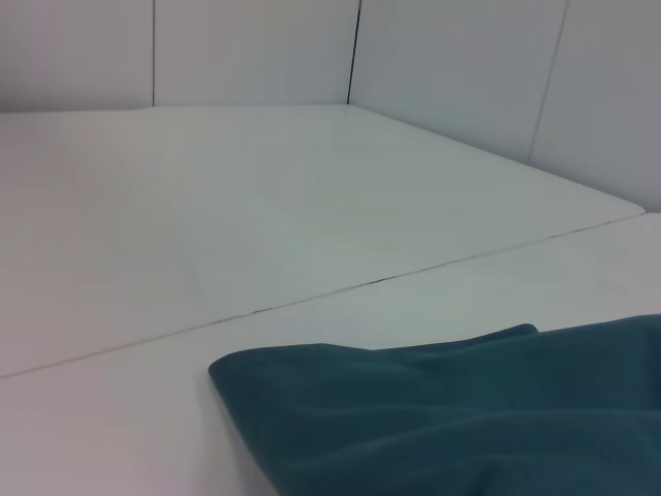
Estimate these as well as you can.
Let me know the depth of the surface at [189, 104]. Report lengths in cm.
99.4
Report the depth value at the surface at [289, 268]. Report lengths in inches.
19.9
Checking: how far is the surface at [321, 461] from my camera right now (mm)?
294
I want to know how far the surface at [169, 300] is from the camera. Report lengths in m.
0.434
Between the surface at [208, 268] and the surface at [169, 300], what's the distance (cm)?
5.9
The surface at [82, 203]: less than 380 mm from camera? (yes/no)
no
